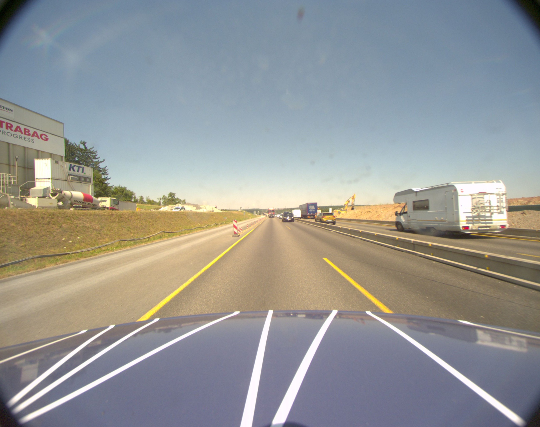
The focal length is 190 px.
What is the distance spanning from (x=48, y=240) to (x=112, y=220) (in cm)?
592

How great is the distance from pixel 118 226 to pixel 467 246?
22.1m

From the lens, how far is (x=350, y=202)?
63.3 metres

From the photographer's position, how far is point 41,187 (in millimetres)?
27525

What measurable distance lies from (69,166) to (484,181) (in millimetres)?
46769

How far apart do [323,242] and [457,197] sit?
22.0 ft

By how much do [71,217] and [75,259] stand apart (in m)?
7.01

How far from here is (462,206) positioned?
8951 mm

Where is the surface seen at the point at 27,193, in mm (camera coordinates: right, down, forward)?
(-35656, -3255, 27726)

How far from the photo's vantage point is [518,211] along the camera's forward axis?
788 centimetres

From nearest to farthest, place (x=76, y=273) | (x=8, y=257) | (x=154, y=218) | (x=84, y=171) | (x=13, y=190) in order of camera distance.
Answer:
(x=76, y=273) < (x=8, y=257) < (x=154, y=218) < (x=13, y=190) < (x=84, y=171)

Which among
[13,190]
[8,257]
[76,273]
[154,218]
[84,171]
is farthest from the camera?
[84,171]

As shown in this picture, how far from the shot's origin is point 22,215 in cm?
1061

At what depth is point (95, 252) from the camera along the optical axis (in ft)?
34.8

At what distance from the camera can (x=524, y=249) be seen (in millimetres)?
7361

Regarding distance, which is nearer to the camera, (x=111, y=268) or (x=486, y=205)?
(x=111, y=268)

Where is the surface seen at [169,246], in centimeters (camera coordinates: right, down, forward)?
(-575, 177, 1072)

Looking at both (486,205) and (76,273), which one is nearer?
(76,273)

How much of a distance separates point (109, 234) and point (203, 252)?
9934mm

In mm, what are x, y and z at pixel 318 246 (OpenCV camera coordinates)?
(2323, 1501, 9343)

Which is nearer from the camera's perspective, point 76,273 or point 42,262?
point 76,273

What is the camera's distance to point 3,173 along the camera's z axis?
25.4 meters

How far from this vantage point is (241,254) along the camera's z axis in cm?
801
